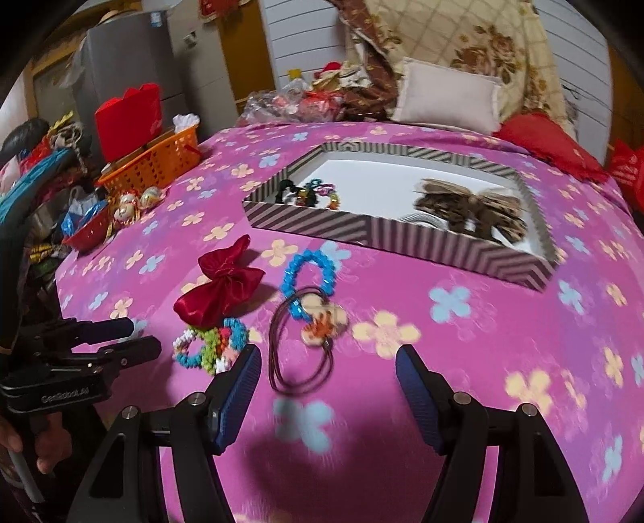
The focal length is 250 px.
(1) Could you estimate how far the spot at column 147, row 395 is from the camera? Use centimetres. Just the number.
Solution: 15.2
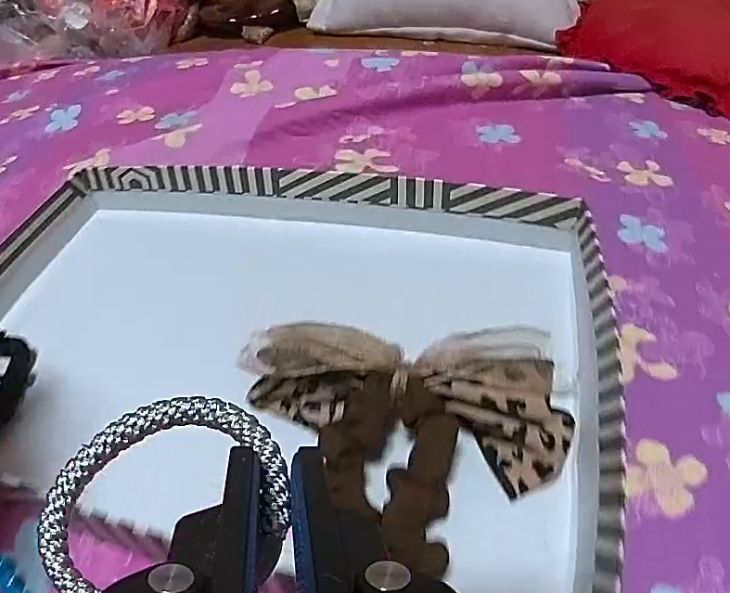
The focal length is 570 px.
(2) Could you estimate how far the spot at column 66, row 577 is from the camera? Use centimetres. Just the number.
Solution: 10.6
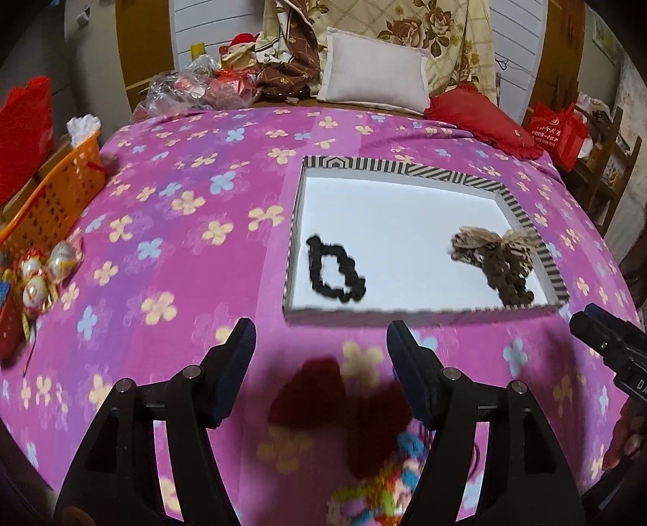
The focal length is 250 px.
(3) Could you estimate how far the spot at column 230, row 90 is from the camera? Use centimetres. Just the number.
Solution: 63.3
